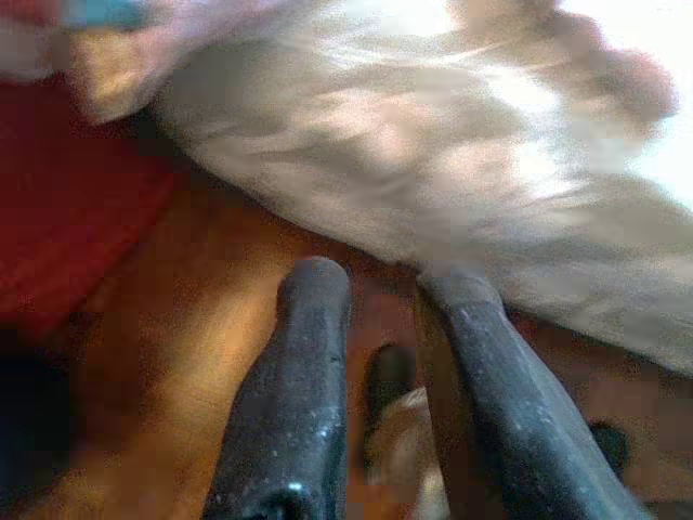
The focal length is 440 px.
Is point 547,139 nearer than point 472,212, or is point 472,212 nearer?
point 547,139

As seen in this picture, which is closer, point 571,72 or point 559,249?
point 571,72

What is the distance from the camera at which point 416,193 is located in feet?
1.016

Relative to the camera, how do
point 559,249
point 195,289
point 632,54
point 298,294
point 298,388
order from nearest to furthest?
point 298,388 → point 298,294 → point 632,54 → point 559,249 → point 195,289

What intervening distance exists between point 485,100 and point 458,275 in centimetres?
22.4

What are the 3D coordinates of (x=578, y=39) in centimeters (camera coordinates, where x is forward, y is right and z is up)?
(25.1, 13.7, 13.0)

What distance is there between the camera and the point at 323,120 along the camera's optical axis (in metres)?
0.295

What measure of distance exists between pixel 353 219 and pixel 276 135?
99 millimetres

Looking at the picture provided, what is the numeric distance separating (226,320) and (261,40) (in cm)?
48.2

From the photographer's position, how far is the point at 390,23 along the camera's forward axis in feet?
0.900

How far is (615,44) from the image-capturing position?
0.251 metres

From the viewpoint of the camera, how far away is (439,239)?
0.350 meters

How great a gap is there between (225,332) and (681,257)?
570mm

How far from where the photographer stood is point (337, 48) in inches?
10.93

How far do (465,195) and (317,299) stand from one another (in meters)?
0.242

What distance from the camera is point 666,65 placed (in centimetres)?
25.7

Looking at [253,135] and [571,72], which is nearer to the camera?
[571,72]

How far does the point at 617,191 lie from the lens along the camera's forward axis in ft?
0.898

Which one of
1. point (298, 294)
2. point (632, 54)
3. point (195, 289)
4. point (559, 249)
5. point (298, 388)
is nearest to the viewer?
point (298, 388)

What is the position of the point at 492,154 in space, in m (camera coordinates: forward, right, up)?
(0.281, 0.096, 0.069)

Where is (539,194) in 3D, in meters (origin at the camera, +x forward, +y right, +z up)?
(0.285, 0.129, 0.044)

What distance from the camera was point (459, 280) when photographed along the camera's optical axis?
0.085 m

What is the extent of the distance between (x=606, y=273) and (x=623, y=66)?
0.140 m
